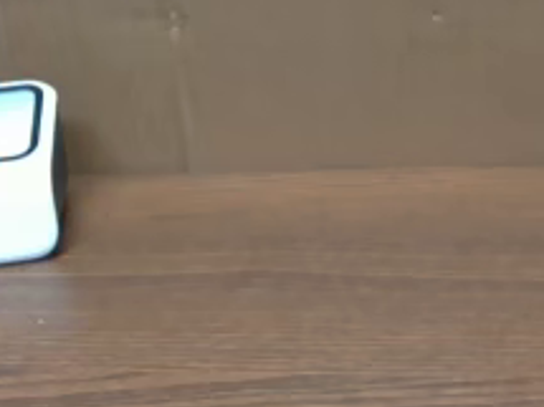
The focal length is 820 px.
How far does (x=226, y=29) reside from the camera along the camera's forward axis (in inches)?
23.69

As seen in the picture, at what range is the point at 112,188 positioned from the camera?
63.8cm

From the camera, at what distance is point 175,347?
441 millimetres

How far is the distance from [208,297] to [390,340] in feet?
0.38

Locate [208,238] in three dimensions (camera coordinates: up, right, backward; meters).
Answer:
(-0.024, -0.042, -0.550)

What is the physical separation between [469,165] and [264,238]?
0.18m

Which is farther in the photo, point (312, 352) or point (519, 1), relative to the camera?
point (519, 1)

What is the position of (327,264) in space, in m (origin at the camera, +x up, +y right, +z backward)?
(-0.037, 0.034, -0.506)

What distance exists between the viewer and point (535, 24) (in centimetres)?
56.7

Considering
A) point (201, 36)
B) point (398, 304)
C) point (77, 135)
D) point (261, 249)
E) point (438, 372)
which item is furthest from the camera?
point (77, 135)

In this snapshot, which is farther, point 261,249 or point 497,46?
point 497,46

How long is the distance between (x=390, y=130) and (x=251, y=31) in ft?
0.42

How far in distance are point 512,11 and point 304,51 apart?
14.8cm

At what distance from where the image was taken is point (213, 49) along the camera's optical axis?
0.61 m

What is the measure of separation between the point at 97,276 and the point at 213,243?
7.8 cm

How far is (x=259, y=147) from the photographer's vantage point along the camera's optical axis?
0.64 m

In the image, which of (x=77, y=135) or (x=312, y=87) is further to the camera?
(x=77, y=135)

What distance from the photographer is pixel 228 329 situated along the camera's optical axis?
452 mm

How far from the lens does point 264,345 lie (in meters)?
0.44

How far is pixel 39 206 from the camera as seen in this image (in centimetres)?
52.1

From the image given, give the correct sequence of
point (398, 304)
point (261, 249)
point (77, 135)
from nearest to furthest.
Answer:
point (398, 304), point (261, 249), point (77, 135)

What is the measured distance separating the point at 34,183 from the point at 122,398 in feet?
0.57

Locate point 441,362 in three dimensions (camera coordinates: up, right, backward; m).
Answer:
(-0.080, 0.085, -0.411)
